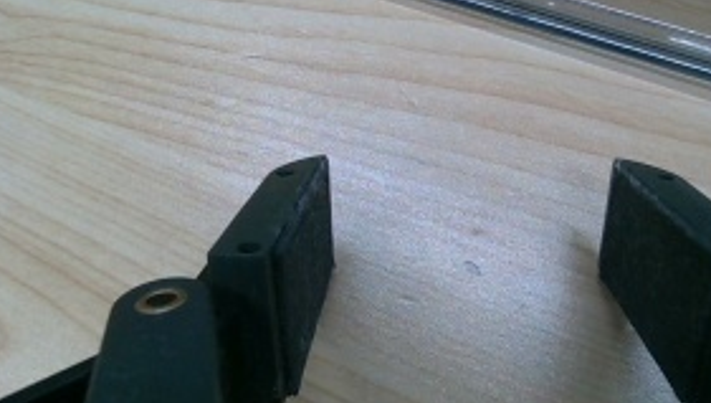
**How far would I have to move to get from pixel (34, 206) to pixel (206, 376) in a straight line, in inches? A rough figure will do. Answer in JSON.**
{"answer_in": 3}

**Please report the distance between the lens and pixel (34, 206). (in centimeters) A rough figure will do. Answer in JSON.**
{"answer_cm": 12}

